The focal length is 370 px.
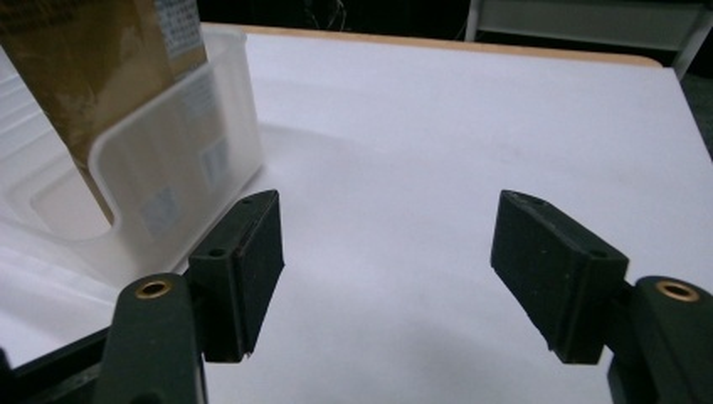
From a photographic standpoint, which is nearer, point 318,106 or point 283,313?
point 283,313

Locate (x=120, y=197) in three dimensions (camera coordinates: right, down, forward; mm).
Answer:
(-100, -2, 155)

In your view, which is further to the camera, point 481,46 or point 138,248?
point 481,46

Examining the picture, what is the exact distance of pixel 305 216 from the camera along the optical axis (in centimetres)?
22.8

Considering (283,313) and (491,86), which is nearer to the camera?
(283,313)

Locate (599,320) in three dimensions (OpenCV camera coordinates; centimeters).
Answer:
(4.7, 2.3, 7.0)

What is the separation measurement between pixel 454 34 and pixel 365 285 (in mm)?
1735

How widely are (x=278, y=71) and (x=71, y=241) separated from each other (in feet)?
0.904

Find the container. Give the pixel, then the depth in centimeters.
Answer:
(169, 169), 17.7 centimeters

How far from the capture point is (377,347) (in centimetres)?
16.6

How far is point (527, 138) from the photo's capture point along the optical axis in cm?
27.1

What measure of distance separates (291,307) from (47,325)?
12.6cm

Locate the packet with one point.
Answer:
(93, 68)

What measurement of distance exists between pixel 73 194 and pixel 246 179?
97 millimetres

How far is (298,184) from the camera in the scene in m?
0.250

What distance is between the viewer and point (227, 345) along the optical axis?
73 mm

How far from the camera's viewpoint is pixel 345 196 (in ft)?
0.784

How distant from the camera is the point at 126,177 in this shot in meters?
0.156

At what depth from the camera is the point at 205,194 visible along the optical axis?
0.692 feet
